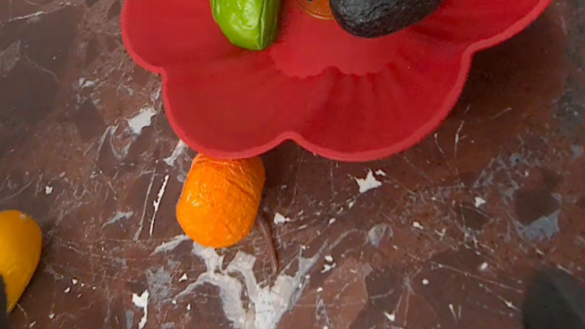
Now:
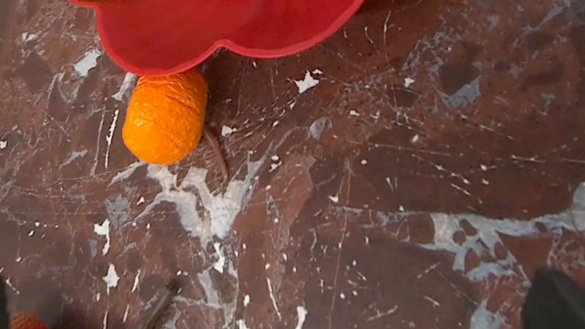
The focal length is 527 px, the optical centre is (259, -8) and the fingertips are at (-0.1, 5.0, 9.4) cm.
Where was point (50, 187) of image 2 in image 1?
[91, 245]
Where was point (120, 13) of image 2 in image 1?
[182, 80]
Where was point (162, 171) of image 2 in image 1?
[209, 250]
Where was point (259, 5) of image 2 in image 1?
[325, 93]
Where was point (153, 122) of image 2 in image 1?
[210, 204]
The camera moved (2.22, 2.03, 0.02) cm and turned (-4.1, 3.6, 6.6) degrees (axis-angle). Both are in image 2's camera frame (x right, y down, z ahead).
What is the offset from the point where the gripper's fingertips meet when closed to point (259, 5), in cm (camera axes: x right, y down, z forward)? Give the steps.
In image 1: (325, 93)
Lens distortion: small, but non-square pixels can throw off triangulation
Estimated depth ≈ 29.0 cm
Right of the camera = (x - centre x) × depth / focal length = (259 - 259) × 29.0 / 527 = 0.0 cm
Down from the camera = (y - centre y) × depth / focal length = (5 - (-8)) × 29.0 / 527 = 0.7 cm
From the fingertips = (right, down, depth) - fingertips = (0.0, 0.7, 29.0) - (-0.1, 5.0, 9.4) = (0.1, -4.3, 19.6) cm
Between the fingers? no
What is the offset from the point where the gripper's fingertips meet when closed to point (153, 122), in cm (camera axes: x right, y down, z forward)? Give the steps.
In image 1: (210, 204)
Lens distortion: small
With the camera's turn undone = (210, 204) rotated by (4.1, -3.6, -6.6) degrees = (200, 169)
Parallax in x = 200 - 153 = 47 px
Pixels from centre = 200 - 259 = -59 px
Depth = (focal length × move right - pixels from centre × move ahead) / parallax = (527 × 2.22 - (-59) × 0.02) / 47 = (1169.94 - (-1.18)) / 47 = 1171.12 / 47 = 24.9 cm
Right of the camera ≈ -5.0 cm
Down from the camera ≈ 5.7 cm
From the fingertips = (right, down, depth) - fingertips = (-5.0, 5.7, 24.9) - (-0.1, 5.0, 9.4) = (-4.9, 0.7, 15.5) cm
Between the fingers? no
